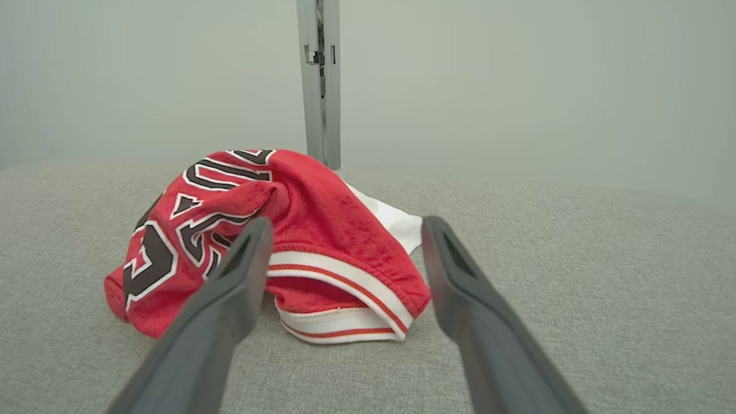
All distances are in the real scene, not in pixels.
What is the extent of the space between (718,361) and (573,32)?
613 mm

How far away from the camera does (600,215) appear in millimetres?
429

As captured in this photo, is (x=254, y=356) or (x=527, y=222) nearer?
(x=254, y=356)

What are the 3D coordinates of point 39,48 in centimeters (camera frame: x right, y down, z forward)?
(-77.2, -37.4, 77.6)

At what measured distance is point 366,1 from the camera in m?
0.690

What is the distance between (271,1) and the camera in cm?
70.1

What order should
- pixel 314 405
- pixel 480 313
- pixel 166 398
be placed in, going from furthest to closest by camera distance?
pixel 314 405 > pixel 480 313 > pixel 166 398

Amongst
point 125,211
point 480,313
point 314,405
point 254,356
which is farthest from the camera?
point 125,211

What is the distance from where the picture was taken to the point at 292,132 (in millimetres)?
824

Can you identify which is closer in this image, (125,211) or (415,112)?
(125,211)

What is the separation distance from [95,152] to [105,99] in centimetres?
16.0

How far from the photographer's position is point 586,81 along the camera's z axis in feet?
2.377

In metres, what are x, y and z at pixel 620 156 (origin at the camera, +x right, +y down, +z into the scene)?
(0.505, -0.101, 0.786)

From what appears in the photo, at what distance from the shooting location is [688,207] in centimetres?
46.7

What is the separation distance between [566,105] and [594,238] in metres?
0.462

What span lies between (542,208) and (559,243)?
74mm

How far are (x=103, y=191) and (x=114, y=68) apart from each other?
0.525 meters

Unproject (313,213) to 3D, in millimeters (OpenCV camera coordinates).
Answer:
(-37, 5, 255)

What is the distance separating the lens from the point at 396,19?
0.700 m

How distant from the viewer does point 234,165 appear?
0.825 ft

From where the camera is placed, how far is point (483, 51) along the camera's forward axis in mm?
715

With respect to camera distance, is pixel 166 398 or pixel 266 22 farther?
pixel 266 22

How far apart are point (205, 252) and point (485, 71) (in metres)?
0.670
